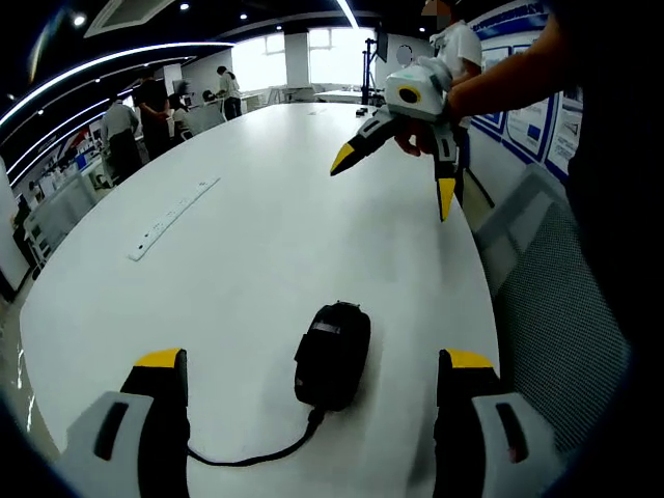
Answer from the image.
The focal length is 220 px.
The estimated depth of the surface at <376, 419> from the camera is 154 mm.
With the surface at <221, 358> set to zero depth, the surface at <475, 244> sits at 142 mm.
Of the pair the surface at <416, 162> and the surface at <277, 187>, the one farther out is the surface at <416, 162>.
The surface at <411, 191> is at a depth of 430 mm.
The distance from the camera to the surface at <198, 143> is 805 mm.
